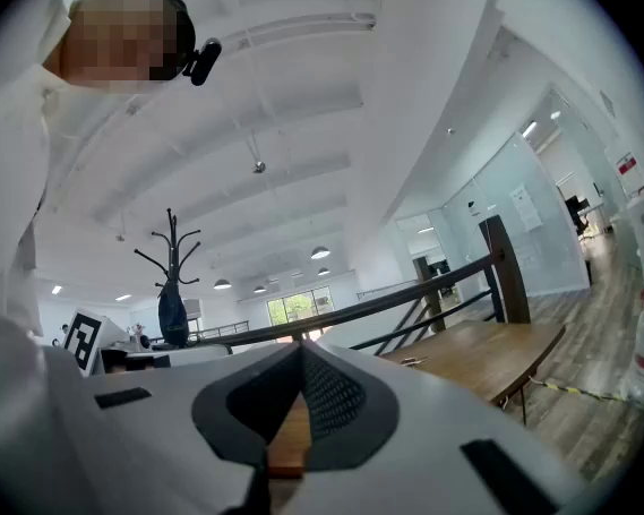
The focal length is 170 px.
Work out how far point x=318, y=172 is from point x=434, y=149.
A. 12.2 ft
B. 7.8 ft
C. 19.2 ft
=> B.
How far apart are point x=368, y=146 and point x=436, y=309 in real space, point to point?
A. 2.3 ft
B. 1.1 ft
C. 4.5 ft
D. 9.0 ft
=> D.
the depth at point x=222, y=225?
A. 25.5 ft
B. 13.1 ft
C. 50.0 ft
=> B.
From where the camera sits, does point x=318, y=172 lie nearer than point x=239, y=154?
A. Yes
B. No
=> B.
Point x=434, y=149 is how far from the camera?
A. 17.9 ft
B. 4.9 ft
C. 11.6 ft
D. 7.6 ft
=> B.
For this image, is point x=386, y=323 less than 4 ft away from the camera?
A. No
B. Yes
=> A.
